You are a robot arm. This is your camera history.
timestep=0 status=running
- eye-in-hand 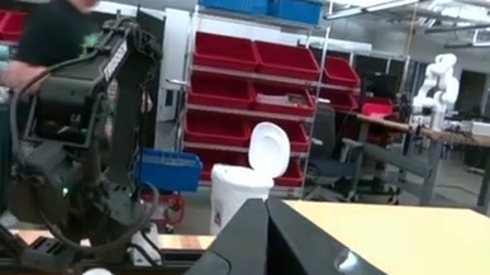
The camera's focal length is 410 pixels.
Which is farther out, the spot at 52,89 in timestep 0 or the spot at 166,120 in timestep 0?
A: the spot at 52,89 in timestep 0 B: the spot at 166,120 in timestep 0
B: the spot at 166,120 in timestep 0
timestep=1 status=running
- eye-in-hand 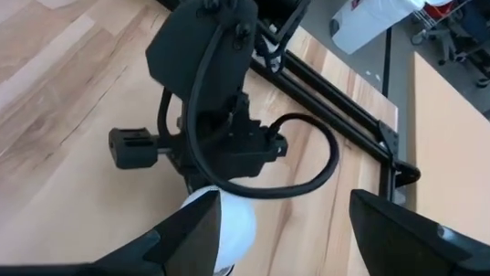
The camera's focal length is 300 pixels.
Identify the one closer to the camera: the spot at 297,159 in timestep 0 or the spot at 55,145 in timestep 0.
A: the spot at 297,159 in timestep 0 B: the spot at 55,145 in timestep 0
B: the spot at 55,145 in timestep 0
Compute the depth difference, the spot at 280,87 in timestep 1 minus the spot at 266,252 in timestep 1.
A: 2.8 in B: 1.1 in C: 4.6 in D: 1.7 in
C: 4.6 in
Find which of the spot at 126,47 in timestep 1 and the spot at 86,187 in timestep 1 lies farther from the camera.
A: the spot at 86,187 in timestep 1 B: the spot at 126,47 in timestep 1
B: the spot at 126,47 in timestep 1
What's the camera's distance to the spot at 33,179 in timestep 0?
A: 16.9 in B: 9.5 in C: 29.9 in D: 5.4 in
A: 16.9 in
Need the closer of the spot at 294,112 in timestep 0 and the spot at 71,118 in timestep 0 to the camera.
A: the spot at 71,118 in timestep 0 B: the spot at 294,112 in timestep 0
A: the spot at 71,118 in timestep 0
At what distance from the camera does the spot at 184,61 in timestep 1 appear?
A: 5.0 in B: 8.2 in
B: 8.2 in
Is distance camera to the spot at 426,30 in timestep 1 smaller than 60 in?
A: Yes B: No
B: No
